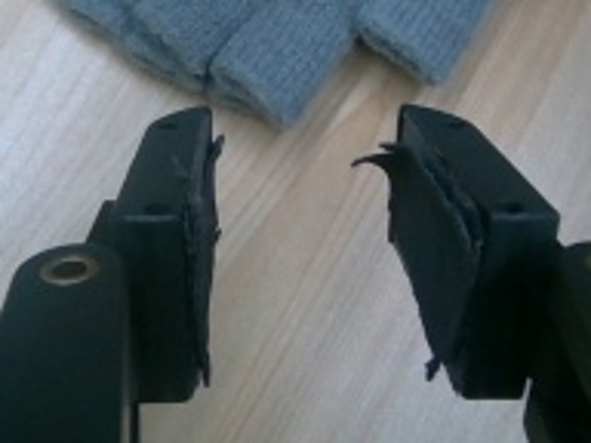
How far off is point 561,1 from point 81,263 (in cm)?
17.6

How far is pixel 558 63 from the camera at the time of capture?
7.62 inches

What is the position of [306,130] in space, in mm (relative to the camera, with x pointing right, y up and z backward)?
(3, 24, -177)

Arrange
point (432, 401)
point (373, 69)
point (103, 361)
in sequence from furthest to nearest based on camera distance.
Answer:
point (373, 69) > point (432, 401) > point (103, 361)

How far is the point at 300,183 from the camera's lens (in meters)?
0.172

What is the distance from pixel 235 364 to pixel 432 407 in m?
0.047

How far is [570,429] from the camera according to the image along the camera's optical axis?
0.254 feet

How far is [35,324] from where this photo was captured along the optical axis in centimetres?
6.7

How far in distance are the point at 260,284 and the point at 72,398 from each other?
0.106m

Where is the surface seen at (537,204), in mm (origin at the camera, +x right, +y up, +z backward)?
(29, 2, -81)

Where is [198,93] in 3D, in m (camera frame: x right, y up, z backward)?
(-0.026, 0.034, -0.175)

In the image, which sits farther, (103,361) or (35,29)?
(35,29)

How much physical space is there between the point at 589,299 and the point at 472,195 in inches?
0.73

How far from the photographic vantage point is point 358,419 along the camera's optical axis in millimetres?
159

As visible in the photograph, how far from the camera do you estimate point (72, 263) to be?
7.7 centimetres

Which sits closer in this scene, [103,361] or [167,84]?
[103,361]

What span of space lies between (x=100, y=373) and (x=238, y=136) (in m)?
0.118

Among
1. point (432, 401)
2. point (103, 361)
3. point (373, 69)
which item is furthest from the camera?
point (373, 69)

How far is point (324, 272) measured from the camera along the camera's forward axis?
167mm

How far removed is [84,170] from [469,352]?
112mm

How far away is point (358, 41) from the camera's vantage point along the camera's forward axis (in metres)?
0.185

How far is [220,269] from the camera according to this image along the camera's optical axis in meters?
0.163
